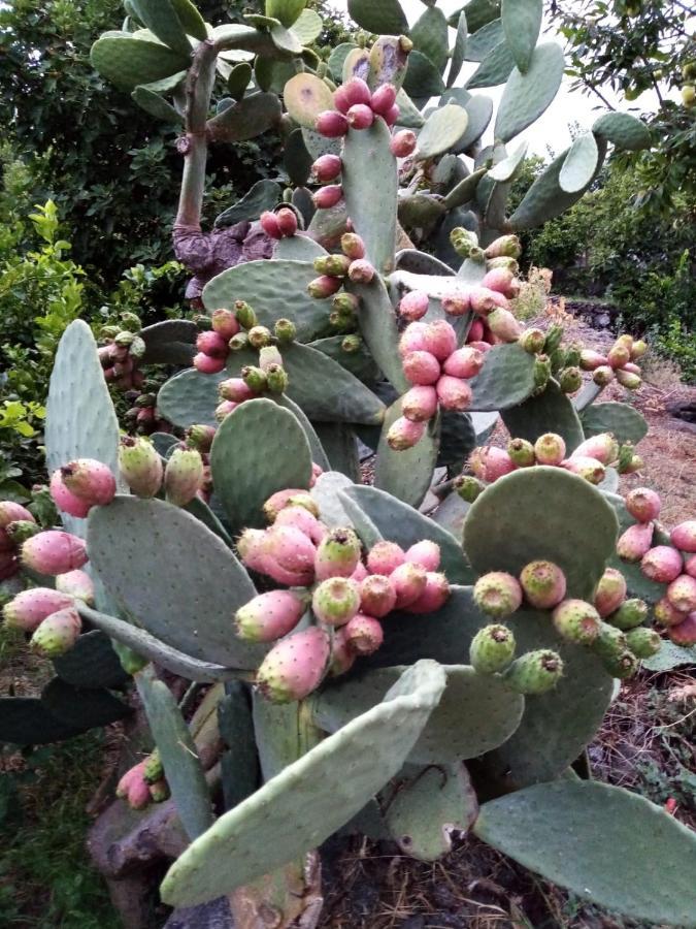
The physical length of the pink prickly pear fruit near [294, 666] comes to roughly 8.5 centimetres.
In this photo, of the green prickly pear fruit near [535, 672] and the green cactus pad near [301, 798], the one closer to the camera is the green cactus pad.
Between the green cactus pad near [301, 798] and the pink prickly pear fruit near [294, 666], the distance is 14.3 centimetres.
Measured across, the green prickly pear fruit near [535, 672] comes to 4.2 centimetres.
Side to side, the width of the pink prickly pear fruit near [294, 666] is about 5.7 centimetres.
